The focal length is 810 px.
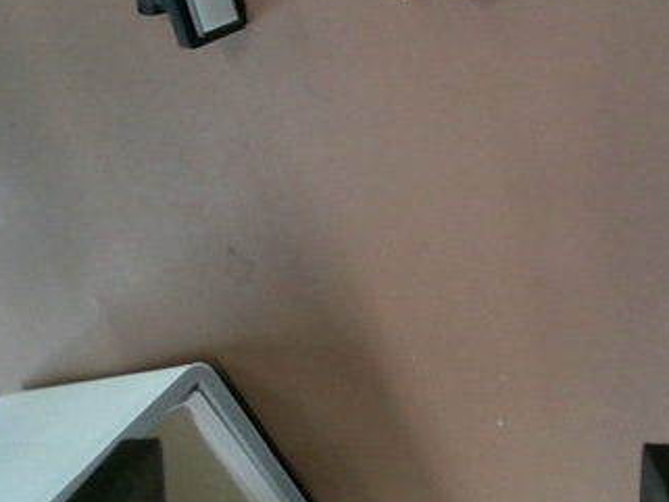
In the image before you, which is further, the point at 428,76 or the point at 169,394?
the point at 169,394

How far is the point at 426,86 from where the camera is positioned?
34.9 cm

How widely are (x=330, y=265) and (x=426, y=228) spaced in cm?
8.0

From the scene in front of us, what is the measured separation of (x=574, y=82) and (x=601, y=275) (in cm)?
9.2

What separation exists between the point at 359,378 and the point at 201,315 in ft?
0.427

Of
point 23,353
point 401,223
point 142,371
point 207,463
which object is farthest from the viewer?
point 23,353

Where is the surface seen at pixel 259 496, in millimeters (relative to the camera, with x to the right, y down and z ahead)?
(-51, 174, 604)

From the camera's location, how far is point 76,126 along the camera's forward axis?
1.760 ft

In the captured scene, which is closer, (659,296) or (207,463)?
(659,296)

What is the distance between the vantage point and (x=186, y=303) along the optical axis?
1.887ft

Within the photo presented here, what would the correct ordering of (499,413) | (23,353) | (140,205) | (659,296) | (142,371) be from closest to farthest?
(659,296)
(499,413)
(140,205)
(142,371)
(23,353)

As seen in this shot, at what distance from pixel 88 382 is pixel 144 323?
104mm

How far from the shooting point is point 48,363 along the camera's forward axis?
30.44 inches

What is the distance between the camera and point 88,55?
19.16 inches

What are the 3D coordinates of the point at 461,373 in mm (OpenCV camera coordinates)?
(70, 67, 441)

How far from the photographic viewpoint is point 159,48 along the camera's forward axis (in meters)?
0.446

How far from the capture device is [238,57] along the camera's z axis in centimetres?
41.2

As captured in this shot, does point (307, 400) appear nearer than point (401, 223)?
No

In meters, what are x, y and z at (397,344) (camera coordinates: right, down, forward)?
(0.036, 0.052, 0.461)

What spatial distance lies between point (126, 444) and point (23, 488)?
0.444 m

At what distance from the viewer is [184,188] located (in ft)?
1.646

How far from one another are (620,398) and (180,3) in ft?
0.905

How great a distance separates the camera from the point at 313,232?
0.451 meters
